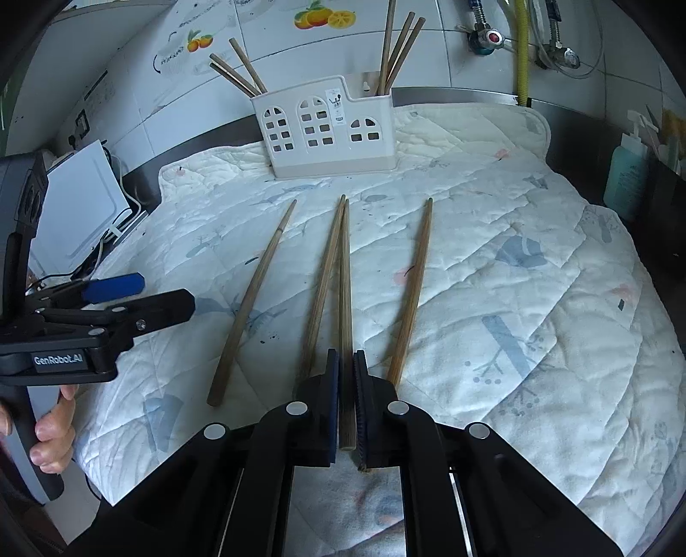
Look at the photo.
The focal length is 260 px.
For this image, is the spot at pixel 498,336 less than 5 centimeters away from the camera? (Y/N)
N.
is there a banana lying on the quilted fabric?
no, there isn't
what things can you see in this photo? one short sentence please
there are wooden chopsticks, a white plastic basket, a quilted mat, black grippers, a hand, a pump bottle and some taps or valves by a tiled wall.
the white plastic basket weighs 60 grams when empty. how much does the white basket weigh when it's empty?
the empty white basket weighs 60 grams.
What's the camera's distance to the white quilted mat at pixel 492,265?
16.6 centimeters.
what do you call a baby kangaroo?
a joey
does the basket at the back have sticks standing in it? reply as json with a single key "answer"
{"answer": "yes"}
